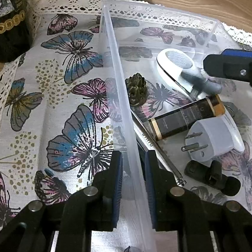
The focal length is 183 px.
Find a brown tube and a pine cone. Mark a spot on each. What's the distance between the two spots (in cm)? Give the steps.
Brown tube: pixel (185, 117), depth ≈ 16.9 cm
Pine cone: pixel (136, 88), depth ≈ 18.2 cm
Gap across the image ≈ 5.5 cm
Depth gap = 18.2 - 16.9 = 1.3 cm
Distance = sqrt(gap across the image^2 + depth gap^2) = sqrt(5.5^2 + 1.3^2) = 5.7 cm
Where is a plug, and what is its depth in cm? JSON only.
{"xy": [212, 138], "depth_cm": 14.4}
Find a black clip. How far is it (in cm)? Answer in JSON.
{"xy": [212, 175], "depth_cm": 14.5}
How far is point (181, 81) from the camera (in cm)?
19.0
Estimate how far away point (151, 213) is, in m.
0.07
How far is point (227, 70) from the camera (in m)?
0.13
